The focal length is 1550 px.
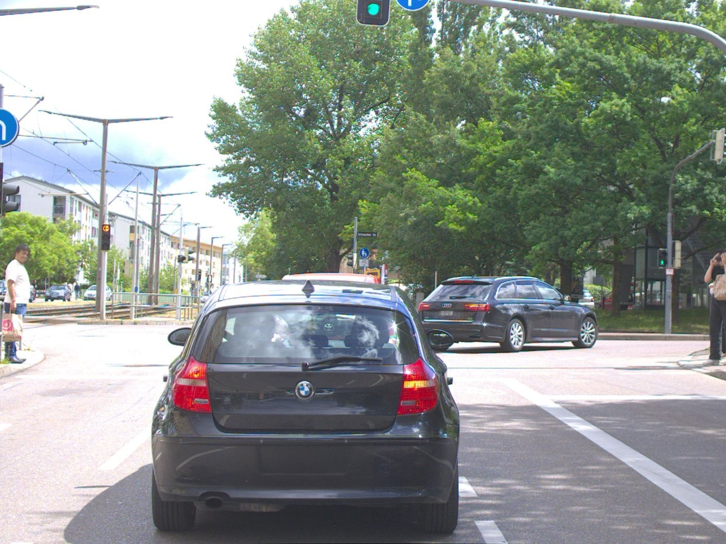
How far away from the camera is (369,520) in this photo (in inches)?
327

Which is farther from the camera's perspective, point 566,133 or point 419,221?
point 419,221

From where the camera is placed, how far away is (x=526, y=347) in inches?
1141

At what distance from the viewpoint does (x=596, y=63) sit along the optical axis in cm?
5245

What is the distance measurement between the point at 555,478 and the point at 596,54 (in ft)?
141

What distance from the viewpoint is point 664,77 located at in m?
52.1

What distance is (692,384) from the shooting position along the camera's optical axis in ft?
67.7

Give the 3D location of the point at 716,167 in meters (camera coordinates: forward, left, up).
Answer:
(49.88, -11.35, 3.35)

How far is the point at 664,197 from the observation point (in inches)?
2044

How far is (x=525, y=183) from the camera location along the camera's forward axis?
58316 millimetres

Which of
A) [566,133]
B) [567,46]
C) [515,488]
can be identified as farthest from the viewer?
[567,46]

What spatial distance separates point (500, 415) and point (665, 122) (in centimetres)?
3914

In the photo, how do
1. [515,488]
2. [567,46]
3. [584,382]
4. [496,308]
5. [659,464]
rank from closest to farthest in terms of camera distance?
[515,488]
[659,464]
[584,382]
[496,308]
[567,46]

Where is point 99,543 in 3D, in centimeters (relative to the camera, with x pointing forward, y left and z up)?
(848, 144, -147)

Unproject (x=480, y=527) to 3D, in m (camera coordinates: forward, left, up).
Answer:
(9.23, -0.70, -1.50)

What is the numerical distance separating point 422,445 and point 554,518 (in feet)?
6.39

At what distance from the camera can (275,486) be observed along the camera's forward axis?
7.94 metres

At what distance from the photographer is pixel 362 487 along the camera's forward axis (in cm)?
780

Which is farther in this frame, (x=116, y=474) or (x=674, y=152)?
(x=674, y=152)

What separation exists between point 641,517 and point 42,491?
3.94 metres

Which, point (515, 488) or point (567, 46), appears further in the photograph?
point (567, 46)

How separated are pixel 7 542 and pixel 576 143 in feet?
148

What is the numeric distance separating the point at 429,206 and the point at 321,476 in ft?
178
